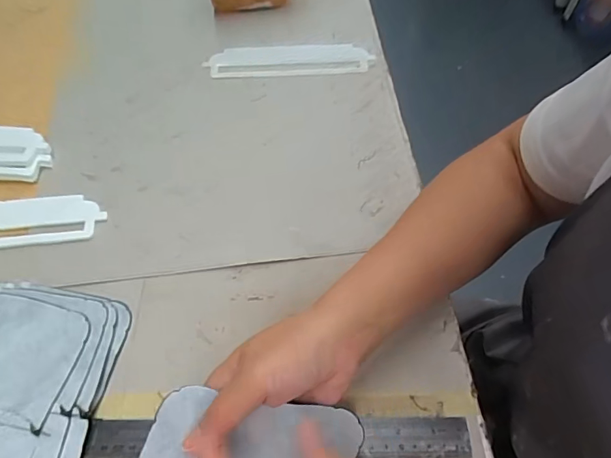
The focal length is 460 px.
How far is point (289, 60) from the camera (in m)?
0.542
